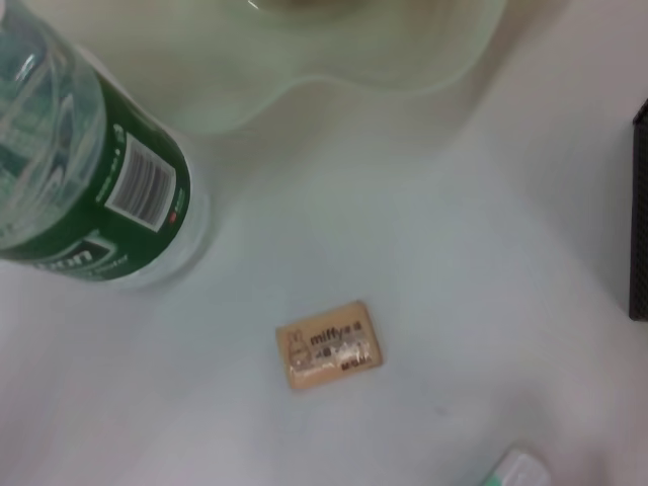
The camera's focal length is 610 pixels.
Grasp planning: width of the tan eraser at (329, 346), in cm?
2.1 cm
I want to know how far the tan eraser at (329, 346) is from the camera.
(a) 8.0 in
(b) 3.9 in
a
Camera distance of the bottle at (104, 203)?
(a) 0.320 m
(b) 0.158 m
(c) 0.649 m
b
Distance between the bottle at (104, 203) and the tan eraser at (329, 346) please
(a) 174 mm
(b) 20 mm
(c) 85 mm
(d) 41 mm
c
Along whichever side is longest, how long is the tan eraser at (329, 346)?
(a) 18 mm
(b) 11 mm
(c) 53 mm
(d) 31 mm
d
